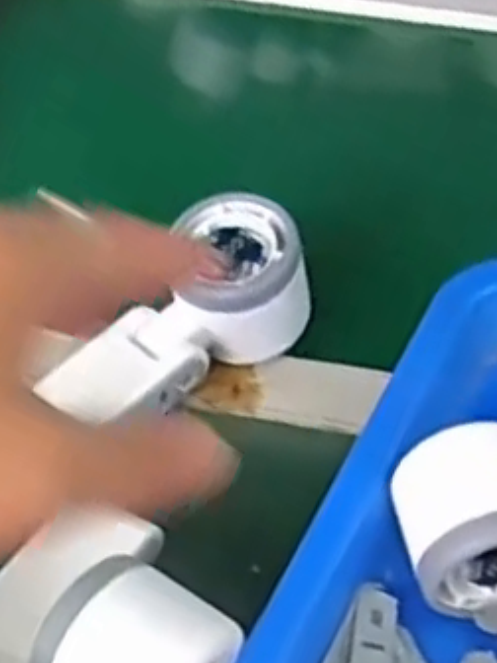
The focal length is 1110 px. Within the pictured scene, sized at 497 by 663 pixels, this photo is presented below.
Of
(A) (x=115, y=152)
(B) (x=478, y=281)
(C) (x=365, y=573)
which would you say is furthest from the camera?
(A) (x=115, y=152)

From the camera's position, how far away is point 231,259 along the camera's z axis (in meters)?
0.489

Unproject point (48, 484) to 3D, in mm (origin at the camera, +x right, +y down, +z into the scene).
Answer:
(-39, 30, 215)

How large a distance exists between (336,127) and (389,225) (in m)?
0.140

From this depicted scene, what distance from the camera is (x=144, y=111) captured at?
0.906m

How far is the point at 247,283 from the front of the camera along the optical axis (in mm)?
474

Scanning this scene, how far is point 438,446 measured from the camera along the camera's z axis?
0.413 m

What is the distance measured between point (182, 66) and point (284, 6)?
11.7 cm

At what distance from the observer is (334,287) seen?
1.107m

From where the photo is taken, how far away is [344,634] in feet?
1.298

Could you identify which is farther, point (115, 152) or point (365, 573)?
point (115, 152)

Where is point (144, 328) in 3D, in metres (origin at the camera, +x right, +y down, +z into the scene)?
(-0.045, -0.001, 0.491)

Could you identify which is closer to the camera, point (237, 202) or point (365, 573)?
point (365, 573)

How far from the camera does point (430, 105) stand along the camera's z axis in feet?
3.339

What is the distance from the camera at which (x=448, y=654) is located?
396mm

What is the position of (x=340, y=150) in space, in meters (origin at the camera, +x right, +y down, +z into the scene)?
(0.081, -0.156, 1.010)

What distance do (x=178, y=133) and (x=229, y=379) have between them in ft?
1.512

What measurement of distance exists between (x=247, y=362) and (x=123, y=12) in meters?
0.445

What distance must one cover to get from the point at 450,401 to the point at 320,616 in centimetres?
12.8

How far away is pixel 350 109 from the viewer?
98.2 cm

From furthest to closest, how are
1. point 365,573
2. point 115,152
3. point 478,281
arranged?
1. point 115,152
2. point 478,281
3. point 365,573

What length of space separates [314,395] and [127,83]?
0.409 meters

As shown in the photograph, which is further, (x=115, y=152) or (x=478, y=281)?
(x=115, y=152)
